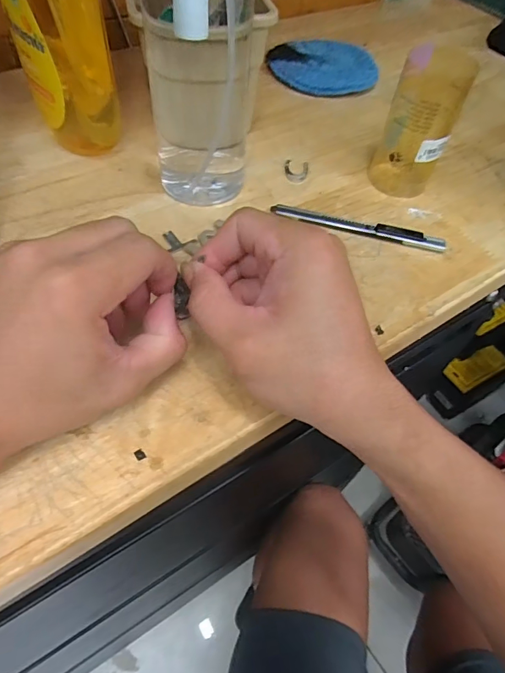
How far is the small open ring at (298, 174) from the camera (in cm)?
37.4
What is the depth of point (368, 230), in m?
0.329
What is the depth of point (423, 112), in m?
0.318
